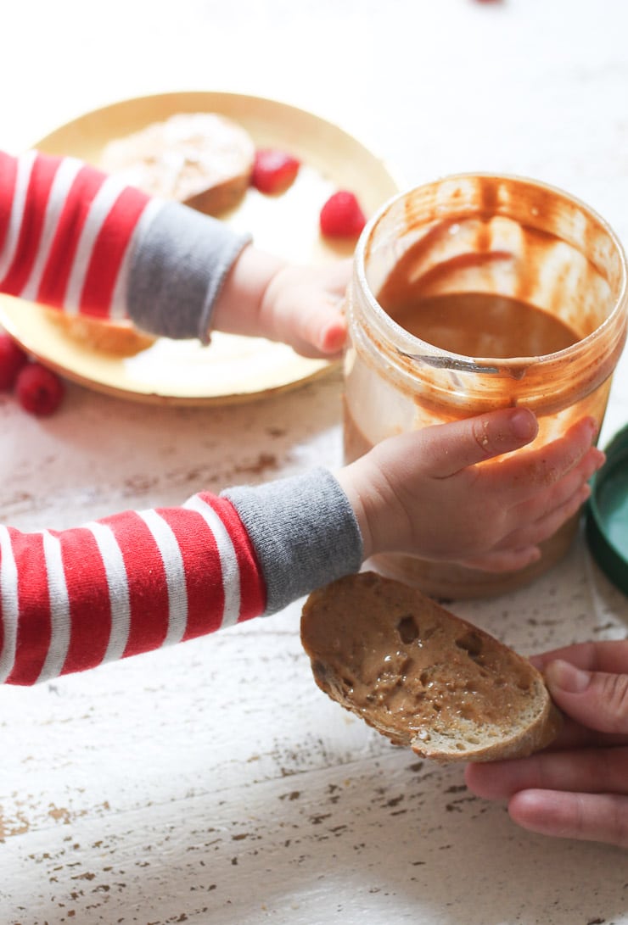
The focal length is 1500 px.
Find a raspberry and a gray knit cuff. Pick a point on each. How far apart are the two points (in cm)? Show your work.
Raspberry: at (39, 389), depth ≈ 63.9 cm
Gray knit cuff: at (299, 534), depth ≈ 53.7 cm
Offset in the image plane ≈ 12.5 cm
Depth offset = 63.9 − 53.7 = 10.2 cm
Total distance = √(offset in the image plane² + depth offset²) = √(12.5² + 10.2²) = 16.1 cm
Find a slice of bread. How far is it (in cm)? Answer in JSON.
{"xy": [423, 673], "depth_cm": 54.0}
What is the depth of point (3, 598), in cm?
51.4
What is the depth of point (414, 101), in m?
0.774
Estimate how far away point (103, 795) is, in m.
0.547
